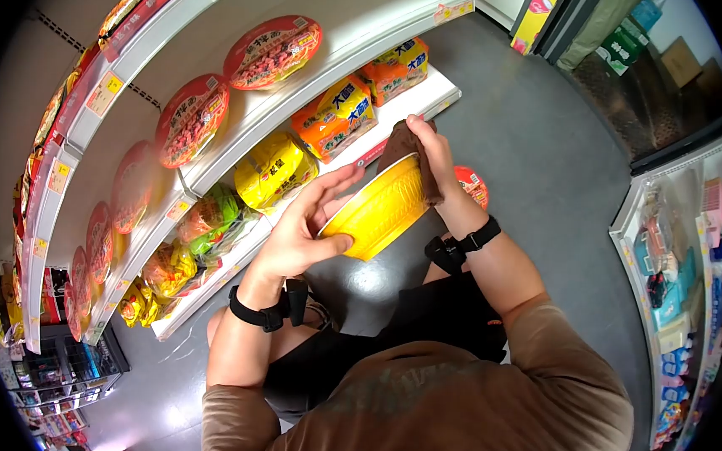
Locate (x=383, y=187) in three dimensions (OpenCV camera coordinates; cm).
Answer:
(2.4, -4.1, 27.6)

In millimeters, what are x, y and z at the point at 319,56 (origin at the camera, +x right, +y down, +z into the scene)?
(-79, -315, 404)

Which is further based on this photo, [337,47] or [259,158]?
[259,158]

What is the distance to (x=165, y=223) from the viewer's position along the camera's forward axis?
1.347 ft

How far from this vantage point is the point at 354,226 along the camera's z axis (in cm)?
28.9

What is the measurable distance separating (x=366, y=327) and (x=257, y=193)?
55.9cm

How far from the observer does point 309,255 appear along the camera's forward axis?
260 mm

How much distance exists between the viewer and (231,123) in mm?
404

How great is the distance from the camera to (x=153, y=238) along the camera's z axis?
40.6cm

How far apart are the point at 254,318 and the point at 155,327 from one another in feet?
2.795

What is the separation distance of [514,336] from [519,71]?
1.218m

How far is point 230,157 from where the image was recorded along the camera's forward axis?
0.420m

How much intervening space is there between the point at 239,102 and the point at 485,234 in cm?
47.4

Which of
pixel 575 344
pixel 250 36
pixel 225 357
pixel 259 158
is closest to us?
pixel 575 344

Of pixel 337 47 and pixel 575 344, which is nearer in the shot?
pixel 575 344

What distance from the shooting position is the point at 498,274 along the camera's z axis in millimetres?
329

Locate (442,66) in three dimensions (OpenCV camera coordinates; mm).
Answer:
(393, -766, 1035)

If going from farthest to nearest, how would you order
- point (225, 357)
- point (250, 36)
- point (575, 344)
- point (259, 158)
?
point (259, 158)
point (250, 36)
point (225, 357)
point (575, 344)

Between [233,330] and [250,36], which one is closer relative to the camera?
[233,330]

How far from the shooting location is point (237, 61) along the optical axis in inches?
13.93

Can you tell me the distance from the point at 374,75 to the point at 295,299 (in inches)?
23.83

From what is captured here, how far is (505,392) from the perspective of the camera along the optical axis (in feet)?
0.602

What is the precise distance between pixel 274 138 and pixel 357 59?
34.8cm
